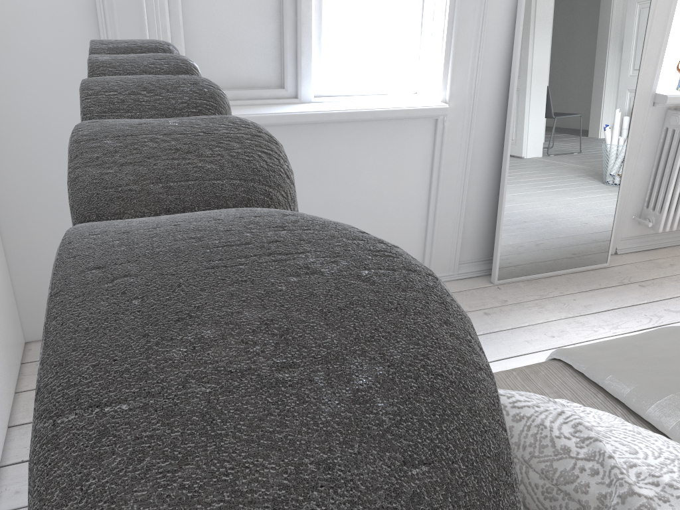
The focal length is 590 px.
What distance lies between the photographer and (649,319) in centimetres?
246

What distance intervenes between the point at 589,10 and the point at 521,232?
96 centimetres

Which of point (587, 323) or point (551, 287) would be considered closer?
point (587, 323)

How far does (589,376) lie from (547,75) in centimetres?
166

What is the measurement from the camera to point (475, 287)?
269cm

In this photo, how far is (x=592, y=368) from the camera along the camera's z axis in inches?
46.4

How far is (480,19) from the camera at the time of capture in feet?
7.53

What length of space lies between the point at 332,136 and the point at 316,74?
0.25 meters

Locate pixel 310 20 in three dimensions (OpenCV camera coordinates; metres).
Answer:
(-0.11, -0.85, 2.16)

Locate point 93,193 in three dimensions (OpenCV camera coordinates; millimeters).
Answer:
(-97, -23, 232)

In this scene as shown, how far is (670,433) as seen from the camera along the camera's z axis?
101 centimetres

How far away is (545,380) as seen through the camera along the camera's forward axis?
1180 mm

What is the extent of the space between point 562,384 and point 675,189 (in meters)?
2.20

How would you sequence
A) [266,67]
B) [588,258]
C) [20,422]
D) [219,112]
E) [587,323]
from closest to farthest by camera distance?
1. [219,112]
2. [20,422]
3. [266,67]
4. [587,323]
5. [588,258]

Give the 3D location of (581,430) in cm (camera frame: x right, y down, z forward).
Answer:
(31, 23, 76)

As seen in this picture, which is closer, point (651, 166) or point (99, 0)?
point (99, 0)

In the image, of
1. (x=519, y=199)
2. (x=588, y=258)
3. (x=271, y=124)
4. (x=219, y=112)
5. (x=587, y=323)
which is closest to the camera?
(x=219, y=112)

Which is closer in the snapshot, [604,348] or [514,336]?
[604,348]

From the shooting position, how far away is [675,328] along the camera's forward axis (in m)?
1.35

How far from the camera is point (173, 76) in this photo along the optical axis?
0.45m

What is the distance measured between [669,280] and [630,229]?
38cm

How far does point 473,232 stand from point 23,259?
6.09 feet

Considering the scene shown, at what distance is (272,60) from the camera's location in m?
2.25
